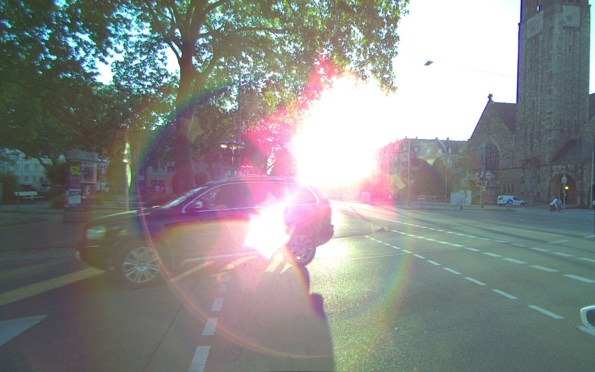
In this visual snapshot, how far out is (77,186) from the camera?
12.1 m

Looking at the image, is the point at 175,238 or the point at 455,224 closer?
the point at 175,238

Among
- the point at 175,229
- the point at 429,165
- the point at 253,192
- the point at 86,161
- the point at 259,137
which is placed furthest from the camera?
the point at 429,165

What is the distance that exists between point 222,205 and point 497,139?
69489 millimetres

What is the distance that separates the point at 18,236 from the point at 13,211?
28.2 feet

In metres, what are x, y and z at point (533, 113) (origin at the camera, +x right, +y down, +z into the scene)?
(40.59, -12.47, 53.03)

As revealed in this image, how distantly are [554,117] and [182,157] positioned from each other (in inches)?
2400

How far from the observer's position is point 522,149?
54922 mm

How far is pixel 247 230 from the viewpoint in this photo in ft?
18.3

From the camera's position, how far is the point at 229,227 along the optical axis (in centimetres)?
538

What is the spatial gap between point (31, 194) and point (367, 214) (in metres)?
24.6

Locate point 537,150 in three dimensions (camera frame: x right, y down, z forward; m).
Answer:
(40.48, -6.21, 51.91)

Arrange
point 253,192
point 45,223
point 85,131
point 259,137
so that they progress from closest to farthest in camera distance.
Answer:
point 253,192 < point 45,223 < point 85,131 < point 259,137

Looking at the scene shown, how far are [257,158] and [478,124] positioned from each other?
164 ft

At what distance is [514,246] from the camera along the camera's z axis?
8783 mm

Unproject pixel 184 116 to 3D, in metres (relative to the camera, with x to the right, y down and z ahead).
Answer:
(-5.04, -3.01, 13.36)

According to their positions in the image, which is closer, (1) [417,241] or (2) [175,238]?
(2) [175,238]

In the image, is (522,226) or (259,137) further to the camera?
(259,137)

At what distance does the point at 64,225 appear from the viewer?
1128 centimetres

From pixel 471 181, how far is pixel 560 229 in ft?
195

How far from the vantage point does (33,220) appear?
12.2m

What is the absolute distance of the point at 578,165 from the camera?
45.1 meters

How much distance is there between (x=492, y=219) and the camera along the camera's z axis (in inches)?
723
